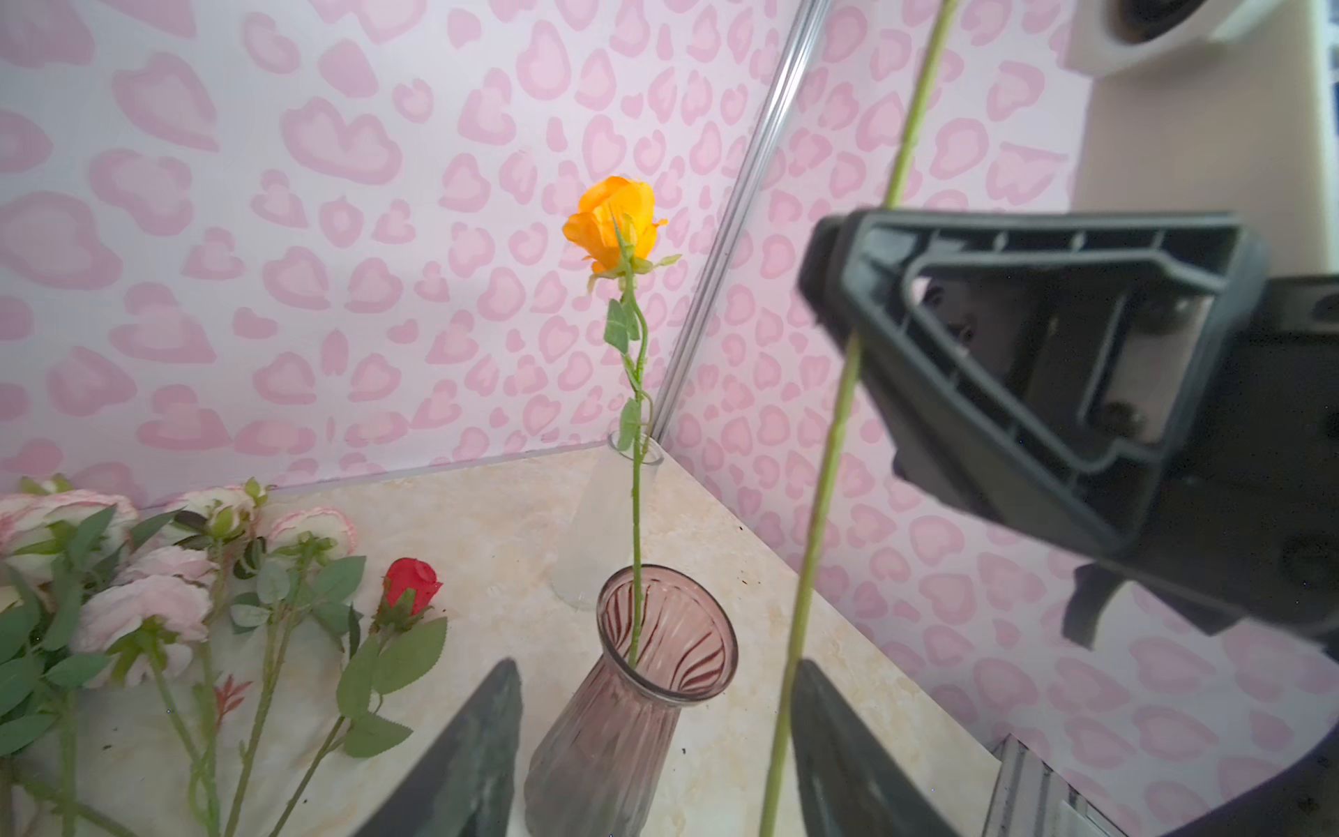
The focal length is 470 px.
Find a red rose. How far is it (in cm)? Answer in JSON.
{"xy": [411, 573], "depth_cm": 46.6}
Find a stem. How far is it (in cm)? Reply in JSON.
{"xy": [328, 745], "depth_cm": 35.5}
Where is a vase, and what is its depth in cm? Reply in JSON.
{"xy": [597, 762], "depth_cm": 32.3}
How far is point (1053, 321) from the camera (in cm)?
10.6
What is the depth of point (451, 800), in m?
0.063
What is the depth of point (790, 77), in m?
0.756
